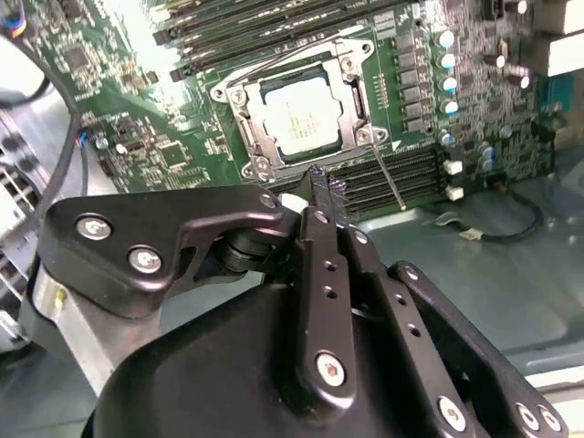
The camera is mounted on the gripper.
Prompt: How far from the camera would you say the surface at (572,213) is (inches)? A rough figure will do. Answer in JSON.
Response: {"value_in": 8}

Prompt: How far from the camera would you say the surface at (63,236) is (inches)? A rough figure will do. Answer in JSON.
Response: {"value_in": 3}

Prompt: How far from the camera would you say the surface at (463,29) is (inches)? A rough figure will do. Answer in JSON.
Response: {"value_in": 8}

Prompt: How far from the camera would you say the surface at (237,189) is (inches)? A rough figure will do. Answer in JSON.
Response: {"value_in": 4}

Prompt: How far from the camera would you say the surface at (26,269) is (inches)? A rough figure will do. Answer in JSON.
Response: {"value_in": 10}

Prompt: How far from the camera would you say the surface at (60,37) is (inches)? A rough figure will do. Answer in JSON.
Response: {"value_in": 8}

